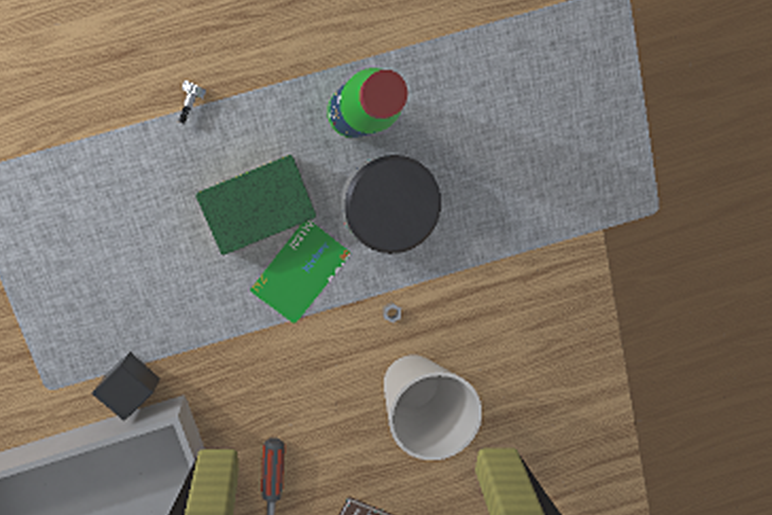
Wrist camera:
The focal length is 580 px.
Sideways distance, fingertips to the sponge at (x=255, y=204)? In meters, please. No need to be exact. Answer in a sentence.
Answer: The off-center distance of the sponge at (x=255, y=204) from the gripper centerline is 0.06 m left.
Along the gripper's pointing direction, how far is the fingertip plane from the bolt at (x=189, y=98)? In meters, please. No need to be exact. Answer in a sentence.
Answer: The remaining forward travel before the fingers are even with the bolt at (x=189, y=98) is 0.41 m.
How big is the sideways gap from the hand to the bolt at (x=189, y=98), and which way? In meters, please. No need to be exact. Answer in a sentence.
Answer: The off-center distance of the bolt at (x=189, y=98) from the gripper centerline is 0.11 m left.
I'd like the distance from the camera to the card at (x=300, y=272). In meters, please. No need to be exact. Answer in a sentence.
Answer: In camera coordinates, the card at (x=300, y=272) has a depth of 0.54 m.
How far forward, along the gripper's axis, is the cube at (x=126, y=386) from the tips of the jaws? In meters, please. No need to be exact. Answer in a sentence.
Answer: Depth-wise, along the approach, the cube at (x=126, y=386) lies in front of the fingers by 0.31 m.
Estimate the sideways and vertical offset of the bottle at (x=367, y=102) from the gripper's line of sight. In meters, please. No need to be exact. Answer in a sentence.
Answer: Pointing the fingers straight at the bottle at (x=367, y=102) calls for a shift of 0.03 m right and 0.01 m up.
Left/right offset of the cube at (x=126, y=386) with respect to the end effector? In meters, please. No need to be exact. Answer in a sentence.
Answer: The arm's lateral step to align the jaws with the cube at (x=126, y=386) is 0.17 m left.
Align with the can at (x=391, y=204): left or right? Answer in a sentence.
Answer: In this image, the can at (x=391, y=204) sits on the gripper's right.
